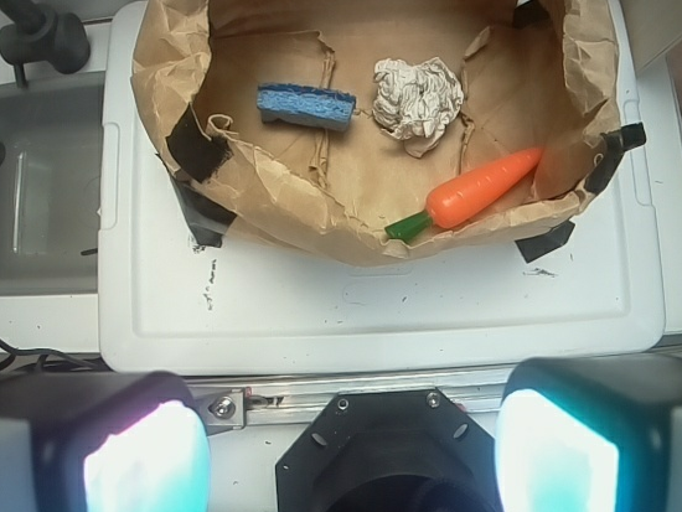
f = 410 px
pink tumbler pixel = Pink tumbler not visible.
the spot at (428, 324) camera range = 0.288 m.
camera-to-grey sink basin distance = 0.382 m.
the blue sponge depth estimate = 0.272 m.
